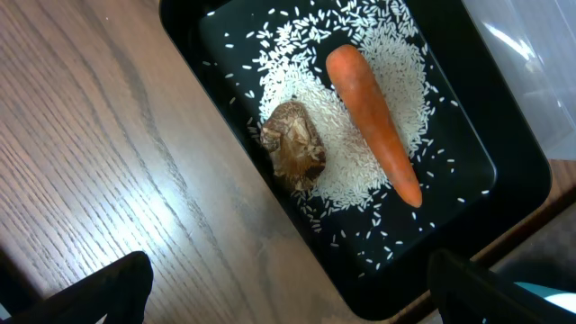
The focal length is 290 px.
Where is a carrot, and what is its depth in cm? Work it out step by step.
Position in the image: (351, 73)
Edge pixels: (336, 48), (421, 203)
Size in pixels = sqrt((421 - 336)**2 + (203 - 48)**2) = 177 px
Physical size ~ 13.6 cm
Depth = focal length * physical size / size in pixels = 290 * 13.6 / 177 = 22.3 cm
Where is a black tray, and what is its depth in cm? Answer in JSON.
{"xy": [500, 166], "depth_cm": 25.3}
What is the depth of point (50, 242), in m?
0.216
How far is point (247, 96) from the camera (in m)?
0.225
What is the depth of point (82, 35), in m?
0.210
